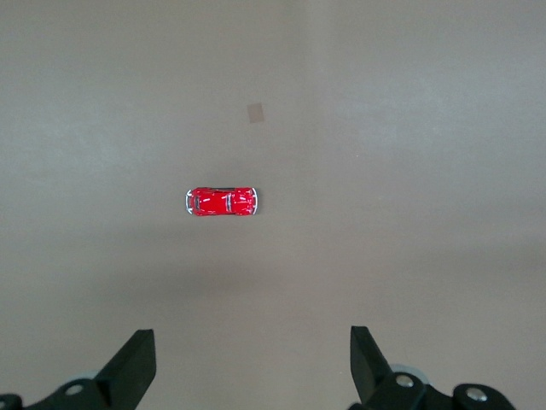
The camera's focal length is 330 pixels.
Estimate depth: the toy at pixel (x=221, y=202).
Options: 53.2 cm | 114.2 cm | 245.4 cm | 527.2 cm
53.2 cm
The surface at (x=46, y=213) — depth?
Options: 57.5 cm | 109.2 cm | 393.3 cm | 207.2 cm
57.5 cm
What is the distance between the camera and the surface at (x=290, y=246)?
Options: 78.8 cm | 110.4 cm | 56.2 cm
56.2 cm
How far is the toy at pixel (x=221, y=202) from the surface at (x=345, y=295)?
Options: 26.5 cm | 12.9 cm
26.5 cm
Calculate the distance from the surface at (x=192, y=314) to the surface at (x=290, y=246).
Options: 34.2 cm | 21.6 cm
21.6 cm
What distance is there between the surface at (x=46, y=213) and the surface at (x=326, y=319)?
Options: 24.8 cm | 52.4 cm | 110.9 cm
52.4 cm
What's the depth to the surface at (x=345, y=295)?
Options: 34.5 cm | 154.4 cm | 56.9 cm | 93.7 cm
56.9 cm
